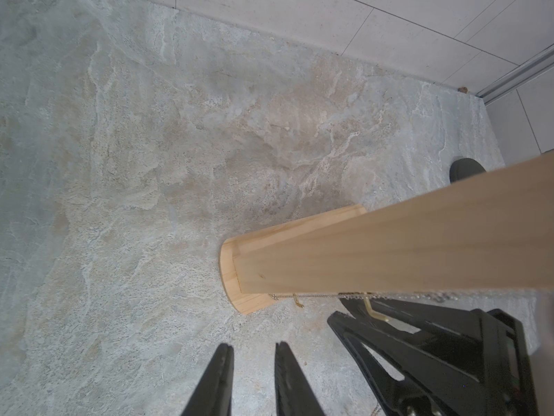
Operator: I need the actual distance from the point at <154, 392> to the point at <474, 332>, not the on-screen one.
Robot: About 267 millimetres
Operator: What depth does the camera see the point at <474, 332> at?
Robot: About 147 millimetres
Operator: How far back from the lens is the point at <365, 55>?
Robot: About 509 millimetres
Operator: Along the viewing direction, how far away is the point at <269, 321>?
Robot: About 279 millimetres
